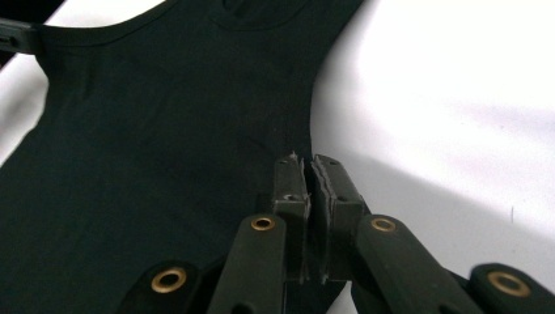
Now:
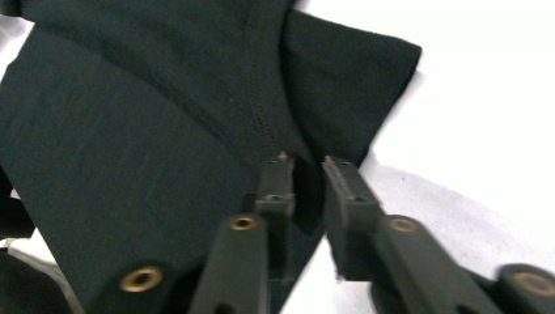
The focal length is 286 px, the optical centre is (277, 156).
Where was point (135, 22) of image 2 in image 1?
[64, 231]
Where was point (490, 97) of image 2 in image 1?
out of view
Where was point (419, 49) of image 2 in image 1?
out of view
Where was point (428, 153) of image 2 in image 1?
out of view
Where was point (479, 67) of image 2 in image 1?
out of view
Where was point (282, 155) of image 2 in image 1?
moved
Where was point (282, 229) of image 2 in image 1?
on the gripper
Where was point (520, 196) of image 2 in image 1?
out of view
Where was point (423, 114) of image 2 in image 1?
out of view
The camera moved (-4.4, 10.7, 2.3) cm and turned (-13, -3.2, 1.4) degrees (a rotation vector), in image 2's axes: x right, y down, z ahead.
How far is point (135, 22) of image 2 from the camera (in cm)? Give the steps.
Same point in image 1: (64, 231)
Lens distortion: small
Corrected for the turn = (64, 231) rotated by (13, 3.2, -1.4) degrees = (95, 168)
Disparity in y = 168 - 22 = 146 px
Pixels from centre = 168 - 156 = 12 px
Depth = (focal length * move down - pixels from centre * move ahead) / disparity = (286 * 10.7 - 12 * 2.3) / 146 = (3060.2 - 27.6) / 146 = 3032.6 / 146 = 20.8 cm
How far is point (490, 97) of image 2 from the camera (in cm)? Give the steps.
Same point in image 1: out of view, so can't triangulate
Estimated depth ~ 10.4 cm
